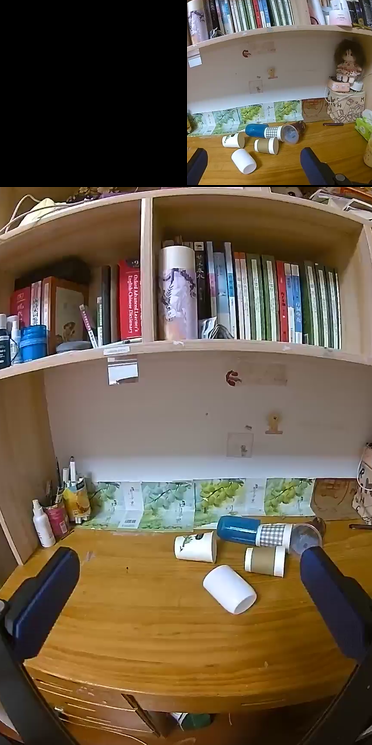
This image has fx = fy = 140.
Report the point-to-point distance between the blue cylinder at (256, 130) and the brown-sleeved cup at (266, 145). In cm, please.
It comes to 13 centimetres.
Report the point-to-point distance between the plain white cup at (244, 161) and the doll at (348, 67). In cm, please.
It comes to 64 centimetres.
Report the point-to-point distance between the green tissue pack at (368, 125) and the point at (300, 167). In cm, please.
It comes to 36 centimetres.
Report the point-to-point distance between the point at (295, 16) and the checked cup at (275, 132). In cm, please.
It comes to 48 centimetres.
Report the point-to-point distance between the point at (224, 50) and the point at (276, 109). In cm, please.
It comes to 42 centimetres.
